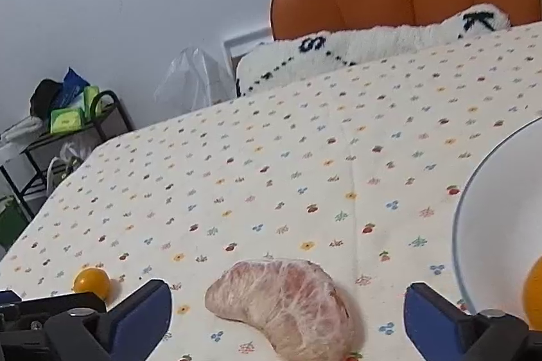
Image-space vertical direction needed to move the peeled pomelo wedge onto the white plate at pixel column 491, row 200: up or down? Up
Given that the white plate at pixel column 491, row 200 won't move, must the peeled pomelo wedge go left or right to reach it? Right
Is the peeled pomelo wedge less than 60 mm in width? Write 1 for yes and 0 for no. 1
